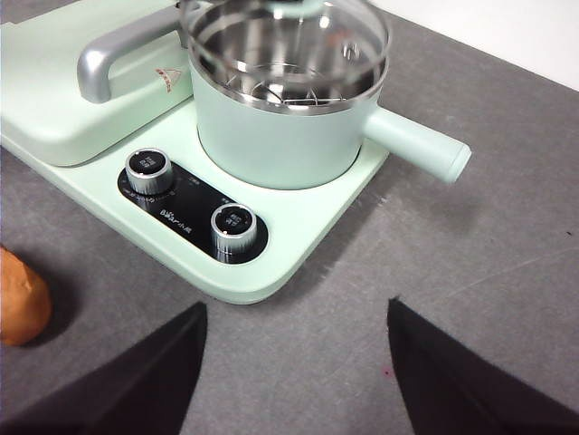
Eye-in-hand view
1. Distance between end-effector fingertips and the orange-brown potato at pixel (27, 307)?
24.2 centimetres
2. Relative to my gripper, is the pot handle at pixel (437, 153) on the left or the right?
right
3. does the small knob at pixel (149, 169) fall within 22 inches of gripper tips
yes
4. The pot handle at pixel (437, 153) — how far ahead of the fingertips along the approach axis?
19.2 centimetres
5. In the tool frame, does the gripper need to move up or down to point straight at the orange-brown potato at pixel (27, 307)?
down
